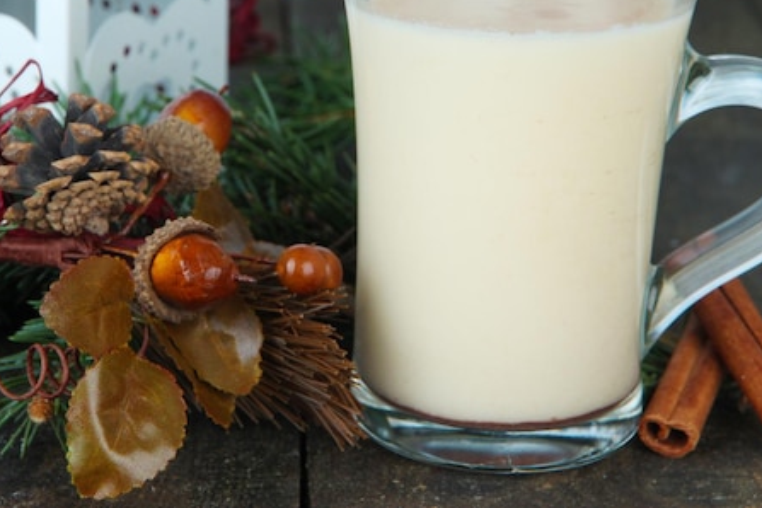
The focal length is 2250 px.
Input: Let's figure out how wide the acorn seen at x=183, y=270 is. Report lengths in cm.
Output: 2.0 centimeters
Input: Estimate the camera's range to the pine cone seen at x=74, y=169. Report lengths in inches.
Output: 18.4 inches
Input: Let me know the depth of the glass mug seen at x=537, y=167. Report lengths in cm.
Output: 46.6 centimeters
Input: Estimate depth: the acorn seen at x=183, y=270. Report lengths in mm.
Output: 454 millimeters
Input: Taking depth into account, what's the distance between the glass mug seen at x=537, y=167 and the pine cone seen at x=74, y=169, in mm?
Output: 96 millimeters
